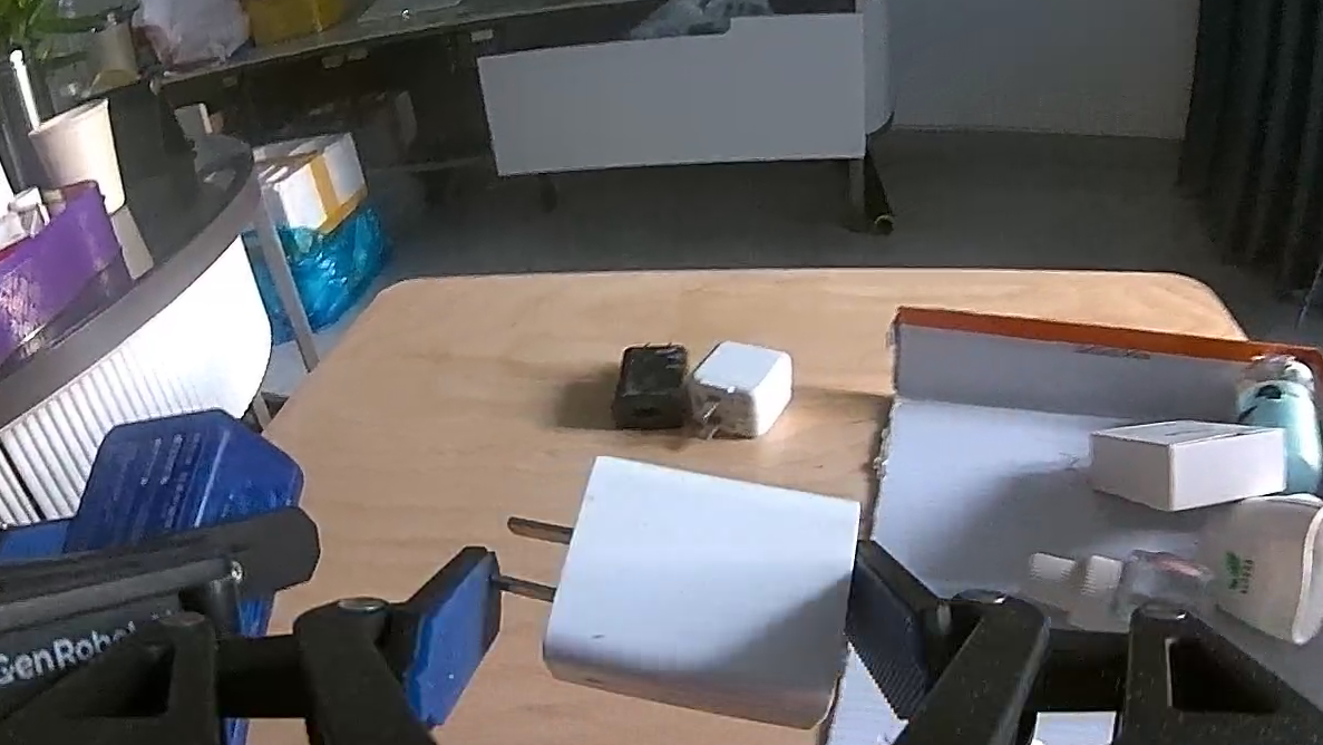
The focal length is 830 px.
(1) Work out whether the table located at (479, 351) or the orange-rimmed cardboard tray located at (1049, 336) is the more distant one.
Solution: The table
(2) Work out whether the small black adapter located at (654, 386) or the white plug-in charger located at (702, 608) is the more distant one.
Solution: The small black adapter
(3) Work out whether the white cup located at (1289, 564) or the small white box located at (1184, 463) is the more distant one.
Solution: The small white box
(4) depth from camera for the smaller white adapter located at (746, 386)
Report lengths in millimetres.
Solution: About 385 mm
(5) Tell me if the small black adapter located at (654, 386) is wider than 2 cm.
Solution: Yes
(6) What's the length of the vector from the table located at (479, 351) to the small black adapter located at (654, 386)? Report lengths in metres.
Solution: About 0.135 m
